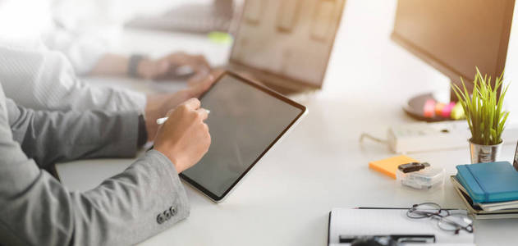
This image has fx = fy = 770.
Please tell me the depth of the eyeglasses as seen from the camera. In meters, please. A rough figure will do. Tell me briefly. The camera is 1.3 metres from the eyeglasses.
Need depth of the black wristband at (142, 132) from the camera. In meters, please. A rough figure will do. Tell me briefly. 1.7 metres.
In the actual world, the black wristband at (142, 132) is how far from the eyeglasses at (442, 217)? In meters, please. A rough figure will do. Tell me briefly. I'd say 0.7 metres.
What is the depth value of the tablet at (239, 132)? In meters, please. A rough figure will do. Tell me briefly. It's 1.5 metres away.
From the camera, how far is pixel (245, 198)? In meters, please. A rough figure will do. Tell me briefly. 1.5 metres.
